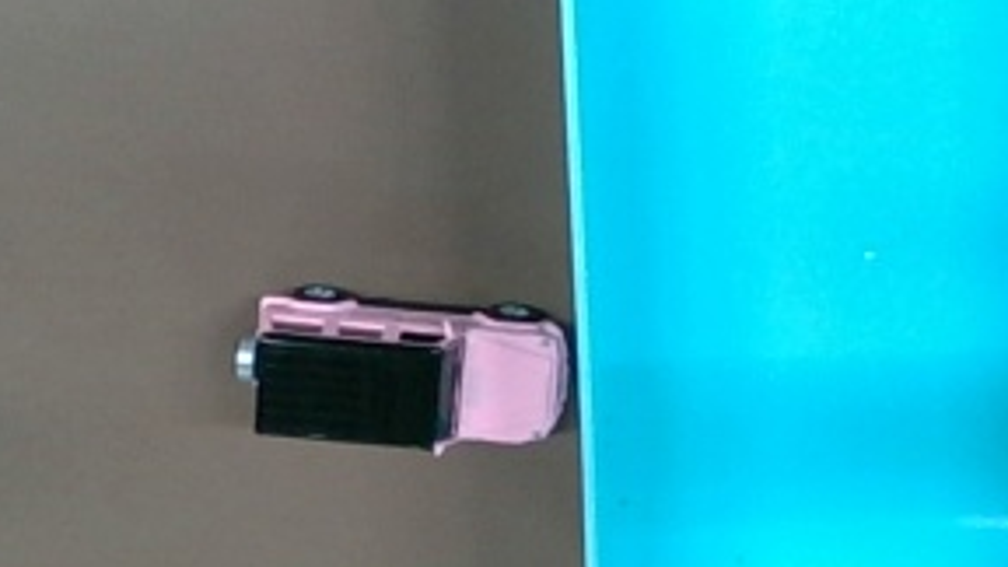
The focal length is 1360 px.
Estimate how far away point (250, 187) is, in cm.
51.9
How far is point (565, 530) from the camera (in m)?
0.544
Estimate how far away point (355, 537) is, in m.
0.546
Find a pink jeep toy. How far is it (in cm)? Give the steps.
Position in the image: (344, 369)
Edges: (396, 443), (408, 303)
Size in the image = sqrt((408 - 396)^2 + (443 - 303)^2) = 141 px
Physical size ≈ 5.2 cm
Depth = focal length * physical size / size in the image = 1360 * 5.2 / 141 = 50.2 cm
